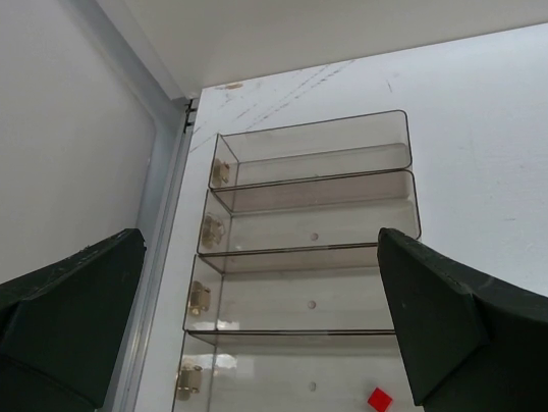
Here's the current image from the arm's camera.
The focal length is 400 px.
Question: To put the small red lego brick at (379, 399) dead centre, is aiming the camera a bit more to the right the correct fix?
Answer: yes

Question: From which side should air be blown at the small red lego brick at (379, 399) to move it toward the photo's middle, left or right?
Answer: right

